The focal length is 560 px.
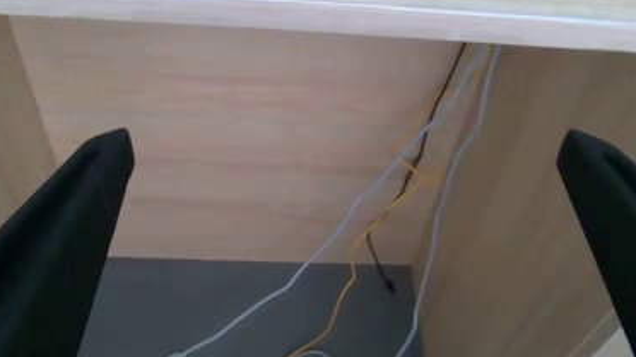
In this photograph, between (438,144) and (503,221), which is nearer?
(503,221)

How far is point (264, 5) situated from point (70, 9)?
0.346ft

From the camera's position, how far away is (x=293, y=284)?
121.7 cm

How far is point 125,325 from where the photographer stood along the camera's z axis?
1.129 metres

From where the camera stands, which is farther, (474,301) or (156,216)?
(156,216)

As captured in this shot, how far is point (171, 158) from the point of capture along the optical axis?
40.09 inches

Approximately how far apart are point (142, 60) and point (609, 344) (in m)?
0.727

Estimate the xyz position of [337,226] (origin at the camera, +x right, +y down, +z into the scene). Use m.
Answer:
(0.037, 0.102, 1.179)

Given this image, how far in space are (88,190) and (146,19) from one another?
0.228m

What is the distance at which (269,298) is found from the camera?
3.915ft

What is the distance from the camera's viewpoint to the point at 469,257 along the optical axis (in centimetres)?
94.0

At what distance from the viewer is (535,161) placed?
72.7 centimetres

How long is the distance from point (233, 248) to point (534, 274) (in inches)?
26.89

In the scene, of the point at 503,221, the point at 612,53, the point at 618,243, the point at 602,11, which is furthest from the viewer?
the point at 503,221

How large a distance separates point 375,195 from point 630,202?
998 millimetres

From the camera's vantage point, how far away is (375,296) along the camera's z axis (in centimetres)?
122.3

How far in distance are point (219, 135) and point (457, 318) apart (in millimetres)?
523

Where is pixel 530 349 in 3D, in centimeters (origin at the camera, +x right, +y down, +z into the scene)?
(27.4, 22.2, 73.6)

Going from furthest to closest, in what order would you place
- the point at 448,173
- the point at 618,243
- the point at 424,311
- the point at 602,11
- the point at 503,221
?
1. the point at 424,311
2. the point at 448,173
3. the point at 503,221
4. the point at 602,11
5. the point at 618,243

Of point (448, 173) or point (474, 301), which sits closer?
point (474, 301)

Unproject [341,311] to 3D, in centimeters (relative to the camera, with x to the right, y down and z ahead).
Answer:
(4.5, 28.3, 119.3)

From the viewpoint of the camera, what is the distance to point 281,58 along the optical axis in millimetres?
870

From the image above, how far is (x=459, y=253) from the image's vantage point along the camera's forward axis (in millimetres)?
983
